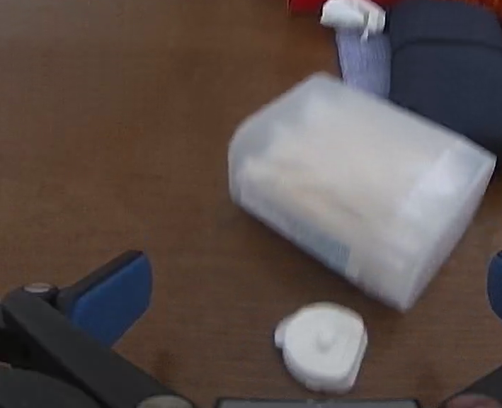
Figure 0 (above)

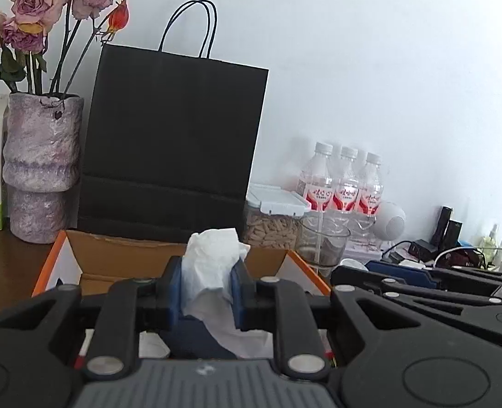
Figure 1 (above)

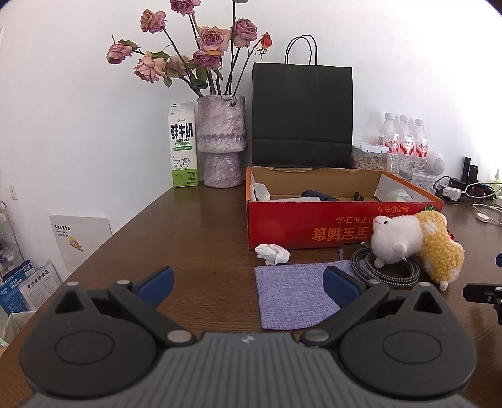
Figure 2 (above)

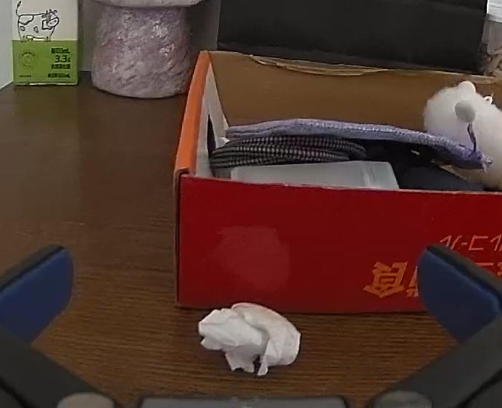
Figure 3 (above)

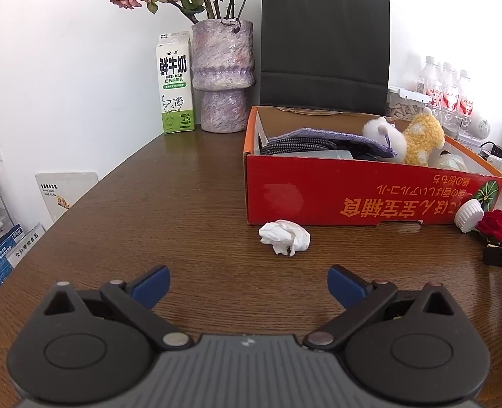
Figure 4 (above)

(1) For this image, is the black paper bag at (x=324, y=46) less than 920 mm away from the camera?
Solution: Yes.
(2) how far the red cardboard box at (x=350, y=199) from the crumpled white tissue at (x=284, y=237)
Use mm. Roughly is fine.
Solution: Roughly 74 mm.
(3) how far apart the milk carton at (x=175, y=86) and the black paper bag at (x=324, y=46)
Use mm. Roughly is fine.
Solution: Roughly 317 mm.
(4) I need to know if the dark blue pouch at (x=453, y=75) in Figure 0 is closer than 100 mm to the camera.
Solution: No.
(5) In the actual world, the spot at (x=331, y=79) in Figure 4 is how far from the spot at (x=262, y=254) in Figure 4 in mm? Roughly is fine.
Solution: Roughly 381 mm.
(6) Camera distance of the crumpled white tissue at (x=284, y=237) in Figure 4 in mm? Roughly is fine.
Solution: Roughly 187 mm.
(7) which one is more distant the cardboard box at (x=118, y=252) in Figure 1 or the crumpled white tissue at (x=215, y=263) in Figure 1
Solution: The cardboard box.
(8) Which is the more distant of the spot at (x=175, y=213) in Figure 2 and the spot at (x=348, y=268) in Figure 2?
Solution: The spot at (x=175, y=213) in Figure 2.
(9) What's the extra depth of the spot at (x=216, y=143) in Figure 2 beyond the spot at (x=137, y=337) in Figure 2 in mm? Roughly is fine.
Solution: Roughly 503 mm.
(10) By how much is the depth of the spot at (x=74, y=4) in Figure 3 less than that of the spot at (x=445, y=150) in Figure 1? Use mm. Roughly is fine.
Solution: 247 mm.
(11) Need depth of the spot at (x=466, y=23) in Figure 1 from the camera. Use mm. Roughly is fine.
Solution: Roughly 667 mm.
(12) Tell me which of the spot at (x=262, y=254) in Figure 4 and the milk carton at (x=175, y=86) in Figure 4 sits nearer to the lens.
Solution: The spot at (x=262, y=254) in Figure 4.
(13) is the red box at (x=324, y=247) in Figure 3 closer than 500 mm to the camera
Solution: Yes.
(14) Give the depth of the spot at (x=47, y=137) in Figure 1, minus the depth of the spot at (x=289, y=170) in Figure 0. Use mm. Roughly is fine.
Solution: 248 mm.
